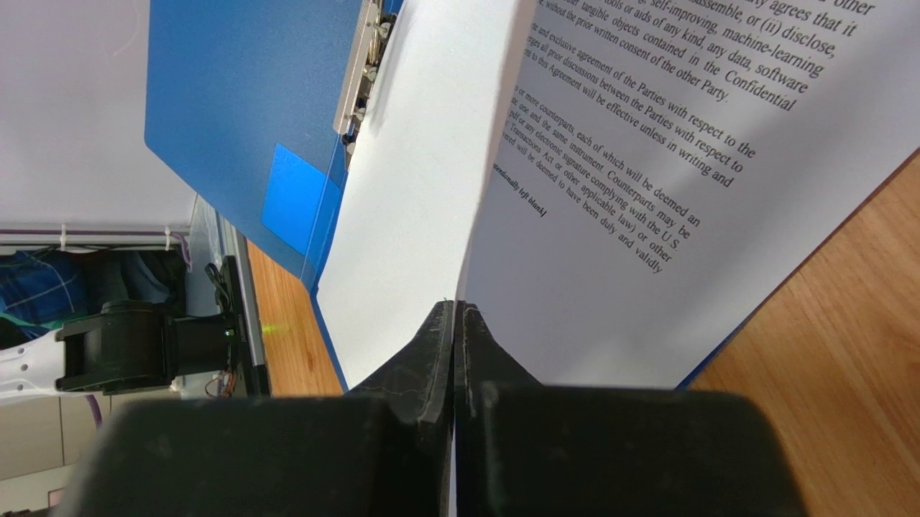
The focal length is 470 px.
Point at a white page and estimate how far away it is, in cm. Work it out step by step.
Pixel: (601, 322)
Endpoints: (486, 193), (870, 193)
Apparent size = 870 - 486 = 384 px
True size ≈ 12.0 cm
Depth = focal length × true size / apparent size = 470 × 12.0 / 384 = 14.7 cm
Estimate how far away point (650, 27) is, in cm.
13.6
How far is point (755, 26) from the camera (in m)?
0.114
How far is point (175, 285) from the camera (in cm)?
83.2
